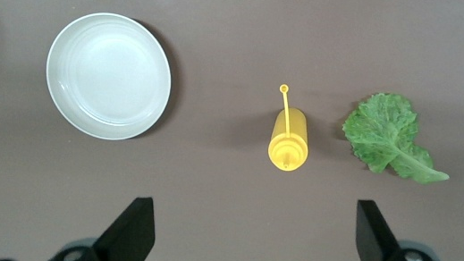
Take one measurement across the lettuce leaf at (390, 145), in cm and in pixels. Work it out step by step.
Physical size ~ 13.7 cm
Endpoints: (367, 99), (407, 177)
Size in pixels = sqrt((407 - 367)**2 + (177 - 99)**2) = 88 px
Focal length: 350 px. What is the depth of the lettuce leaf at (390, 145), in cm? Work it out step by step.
Depth = focal length * physical size / size in pixels = 350 * 13.7 / 88 = 54.5 cm
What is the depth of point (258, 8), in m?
0.529
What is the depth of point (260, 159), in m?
0.565
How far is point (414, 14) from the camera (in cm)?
51.7
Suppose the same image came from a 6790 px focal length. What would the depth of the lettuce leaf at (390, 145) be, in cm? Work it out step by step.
Depth = focal length * physical size / size in pixels = 6790 * 13.7 / 88 = 1057.1 cm
